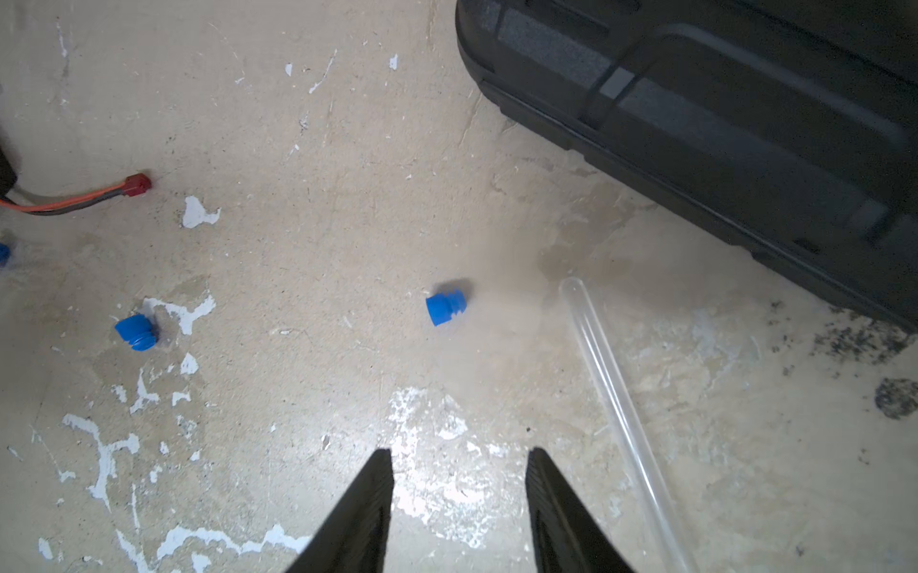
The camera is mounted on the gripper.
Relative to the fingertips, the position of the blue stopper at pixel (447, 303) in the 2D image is higher.
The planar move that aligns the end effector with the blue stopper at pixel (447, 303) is 6 mm left and 0 mm up.
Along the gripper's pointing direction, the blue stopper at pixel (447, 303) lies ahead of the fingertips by 92 mm.
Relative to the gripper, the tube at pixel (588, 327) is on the right.
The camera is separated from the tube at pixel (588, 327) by 176 mm.
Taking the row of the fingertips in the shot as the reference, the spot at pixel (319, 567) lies below it.
